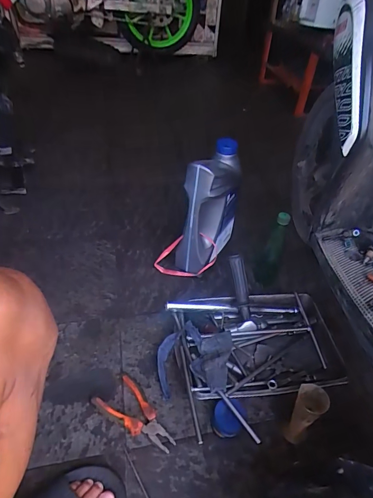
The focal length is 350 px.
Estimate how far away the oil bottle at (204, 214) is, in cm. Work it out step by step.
Opposite edges: (217, 140), (198, 272)
Actual size parallel to the image plane ≈ 35.0 cm
Size in the image = √((217 − 198)² + (272 − 140)²) = 133 px
Depth = focal length × actual size ÷ size in the image = 350 × 35.0 ÷ 133 = 92.1 cm
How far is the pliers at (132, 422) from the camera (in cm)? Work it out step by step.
Opposite edges: (91, 399), (175, 445)
Actual size parallel to the image plane ≈ 17.9 cm
Size in the image = √((175 − 91)² + (445 − 399)²) = 96 px
Depth = focal length × actual size ÷ size in the image = 350 × 17.9 ÷ 96 = 65.3 cm
